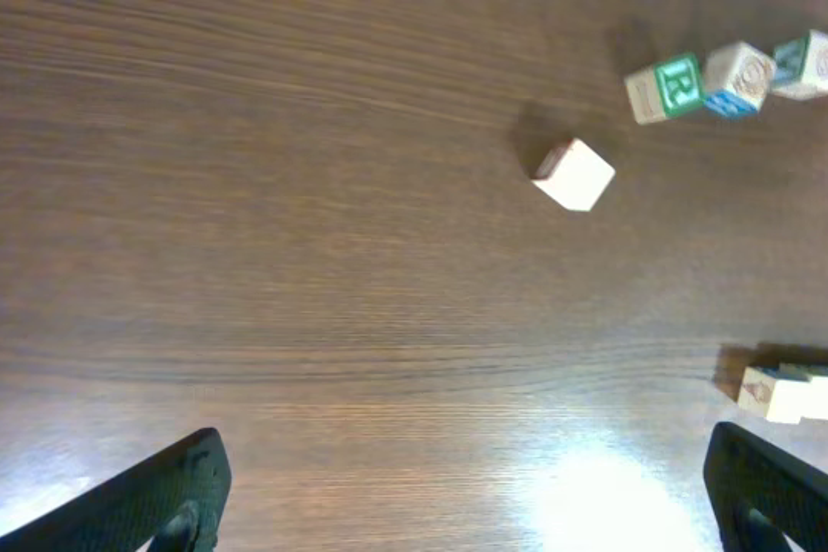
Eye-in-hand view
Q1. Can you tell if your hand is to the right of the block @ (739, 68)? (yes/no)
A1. no

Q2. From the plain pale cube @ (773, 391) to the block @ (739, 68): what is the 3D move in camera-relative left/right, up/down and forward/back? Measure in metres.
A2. left by 0.048, then up by 0.208, then back by 0.046

